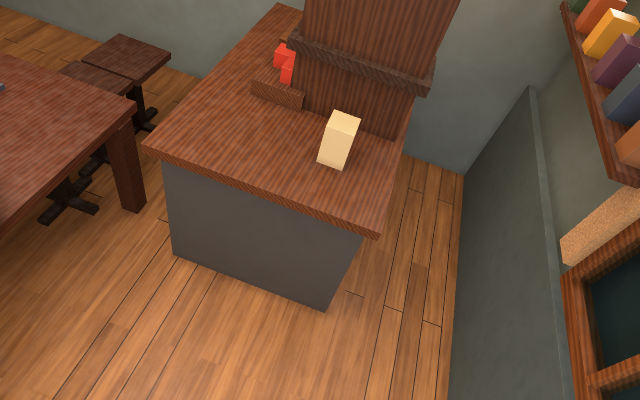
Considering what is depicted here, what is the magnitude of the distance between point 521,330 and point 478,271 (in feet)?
2.316

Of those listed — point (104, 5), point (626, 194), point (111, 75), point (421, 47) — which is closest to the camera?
point (626, 194)

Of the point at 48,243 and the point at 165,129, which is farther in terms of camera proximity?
the point at 48,243

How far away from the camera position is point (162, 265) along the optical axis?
240.8 centimetres

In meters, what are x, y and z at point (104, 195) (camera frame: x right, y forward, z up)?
(-1.413, 2.633, 0.030)

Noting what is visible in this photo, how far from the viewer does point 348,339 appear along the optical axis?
2357mm

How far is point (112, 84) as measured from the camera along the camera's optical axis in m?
2.365

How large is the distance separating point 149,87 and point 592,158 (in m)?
3.212

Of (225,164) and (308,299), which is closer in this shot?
(225,164)

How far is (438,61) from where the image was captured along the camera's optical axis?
9.457 ft

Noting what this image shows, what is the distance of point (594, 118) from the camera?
1524mm

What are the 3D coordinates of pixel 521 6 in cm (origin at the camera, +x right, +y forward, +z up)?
(125.1, 249.2, 120.1)

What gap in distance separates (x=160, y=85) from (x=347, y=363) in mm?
2710

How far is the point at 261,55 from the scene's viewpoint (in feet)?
7.693

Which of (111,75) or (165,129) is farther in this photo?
(111,75)

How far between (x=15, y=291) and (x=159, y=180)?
104.0 cm

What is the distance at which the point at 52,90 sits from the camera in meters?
2.050

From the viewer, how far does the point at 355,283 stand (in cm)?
260.7

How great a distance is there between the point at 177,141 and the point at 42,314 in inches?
48.37

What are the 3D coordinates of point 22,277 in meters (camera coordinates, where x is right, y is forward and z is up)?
(-1.626, 2.194, -0.424)

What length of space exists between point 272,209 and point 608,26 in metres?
1.670

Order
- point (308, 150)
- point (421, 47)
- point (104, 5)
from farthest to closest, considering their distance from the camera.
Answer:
1. point (104, 5)
2. point (308, 150)
3. point (421, 47)

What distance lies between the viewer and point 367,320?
2459mm
